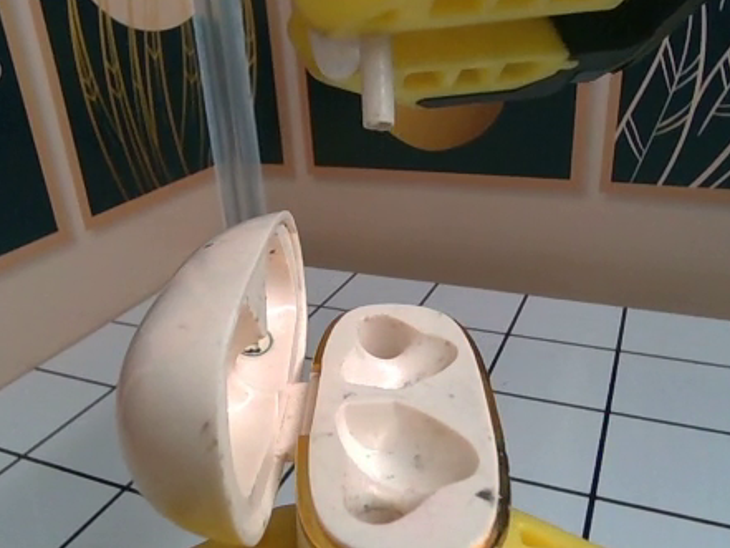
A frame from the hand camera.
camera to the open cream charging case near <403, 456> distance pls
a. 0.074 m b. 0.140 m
a. 0.074 m

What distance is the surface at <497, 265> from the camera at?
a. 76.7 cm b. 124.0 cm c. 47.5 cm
a. 76.7 cm

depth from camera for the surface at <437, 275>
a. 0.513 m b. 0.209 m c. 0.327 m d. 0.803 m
d. 0.803 m

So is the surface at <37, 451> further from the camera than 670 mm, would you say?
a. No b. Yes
a. No

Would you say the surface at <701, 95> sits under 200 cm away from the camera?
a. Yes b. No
a. Yes

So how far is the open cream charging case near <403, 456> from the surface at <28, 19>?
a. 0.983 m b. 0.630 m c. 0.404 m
b. 0.630 m

